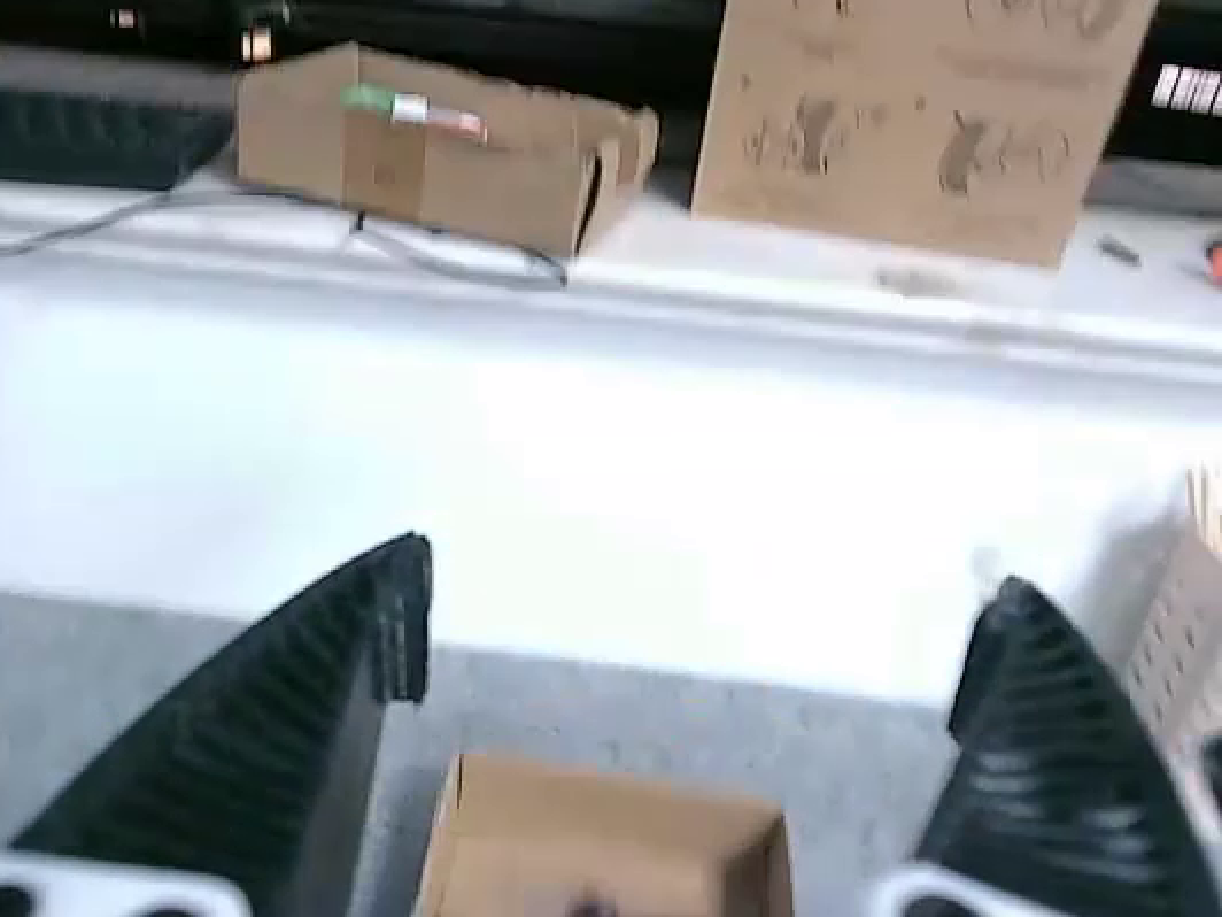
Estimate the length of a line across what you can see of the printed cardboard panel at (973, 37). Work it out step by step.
Physical size ~ 18.7 cm
Endpoints: (727, 0), (1136, 63)
Size in pixels = sqrt((1136 - 727)**2 + (63 - 0)**2) = 414 px
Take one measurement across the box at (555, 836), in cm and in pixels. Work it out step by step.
Physical size ~ 16.5 cm
Endpoints: (428, 836), (789, 836)
Size in pixels = 789 - 428 = 361 px
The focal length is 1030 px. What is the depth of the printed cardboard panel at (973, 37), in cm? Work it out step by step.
Depth = focal length * physical size / size in pixels = 1030 * 18.7 / 414 = 46.5 cm
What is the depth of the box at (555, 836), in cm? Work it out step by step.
Depth = focal length * physical size / size in pixels = 1030 * 16.5 / 361 = 47.1 cm
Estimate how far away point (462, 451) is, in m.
0.577
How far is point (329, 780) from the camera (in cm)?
9.1
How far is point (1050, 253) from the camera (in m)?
0.523
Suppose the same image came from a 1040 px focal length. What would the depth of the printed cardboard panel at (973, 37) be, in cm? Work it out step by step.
Depth = focal length * physical size / size in pixels = 1040 * 18.7 / 414 = 47.0 cm
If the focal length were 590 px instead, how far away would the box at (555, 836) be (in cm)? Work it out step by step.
Depth = focal length * physical size / size in pixels = 590 * 16.5 / 361 = 27.0 cm
